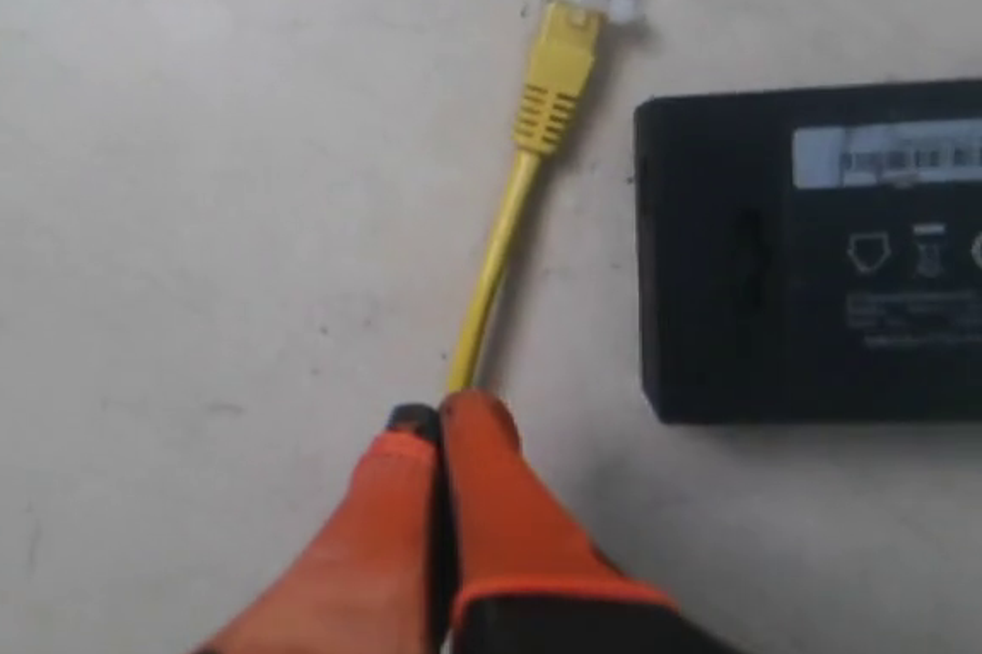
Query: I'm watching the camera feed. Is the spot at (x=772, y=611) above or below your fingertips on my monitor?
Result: Below.
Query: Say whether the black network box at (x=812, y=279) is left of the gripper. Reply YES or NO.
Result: NO.
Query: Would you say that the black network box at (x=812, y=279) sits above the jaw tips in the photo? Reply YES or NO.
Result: YES.
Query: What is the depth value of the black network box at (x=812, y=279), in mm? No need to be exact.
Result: 133
